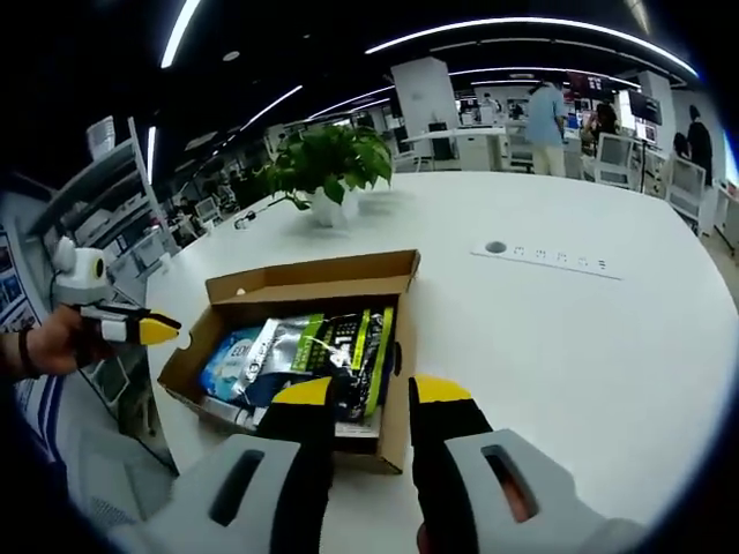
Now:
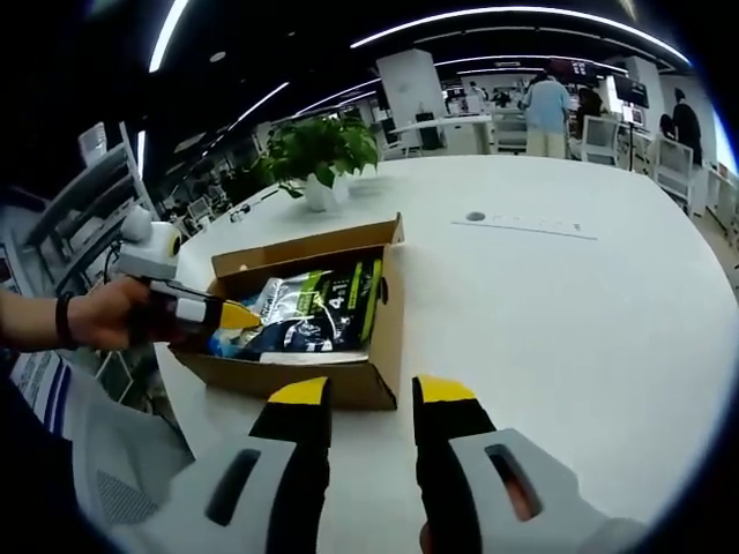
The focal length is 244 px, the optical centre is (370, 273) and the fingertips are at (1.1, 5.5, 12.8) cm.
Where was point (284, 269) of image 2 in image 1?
[283, 308]
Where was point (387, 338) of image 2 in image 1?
[398, 417]
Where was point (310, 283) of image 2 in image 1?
[310, 330]
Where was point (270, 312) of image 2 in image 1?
[265, 359]
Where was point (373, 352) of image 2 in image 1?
[382, 437]
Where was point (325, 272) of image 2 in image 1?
[327, 320]
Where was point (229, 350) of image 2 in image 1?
[222, 388]
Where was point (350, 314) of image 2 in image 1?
[354, 376]
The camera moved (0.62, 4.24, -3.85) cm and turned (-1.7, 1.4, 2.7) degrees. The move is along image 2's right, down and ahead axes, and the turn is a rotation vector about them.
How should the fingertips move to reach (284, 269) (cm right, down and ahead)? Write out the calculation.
In image 1: (283, 308)
Lens distortion: small
With the camera's turn undone = (283, 308) rotated by (1.7, -1.4, -2.7) degrees = (278, 305)
Disparity in y = 305 - 269 = 36 px
Pixels from centre = 305 - 273 = 32 px
Depth = (focal length · move down - pixels from centre · move ahead) / disparity = (244 · 4.24 - 32 · (-3.85)) / 36 = (1034.56 - (-123.2)) / 36 = 1157.76 / 36 = 32.2 cm
Right of the camera ≈ -11.8 cm
Down from the camera ≈ -0.5 cm
Offset = (right, down, depth) - fingertips = (-11.8, -0.5, 32.2) - (1.1, 5.5, 12.8) = (-12.9, -6.0, 19.4) cm
Between the fingers? no
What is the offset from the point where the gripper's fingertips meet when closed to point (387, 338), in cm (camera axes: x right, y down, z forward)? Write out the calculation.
In image 1: (398, 417)
Lens distortion: too large to triangulate
Depth ≈ 20.2 cm
Right of the camera ≈ 1.4 cm
Down from the camera ≈ 5.6 cm
Offset = (right, down, depth) - fingertips = (1.4, 5.6, 20.2) - (1.1, 5.5, 12.8) = (0.3, 0.1, 7.4) cm
Between the fingers? no
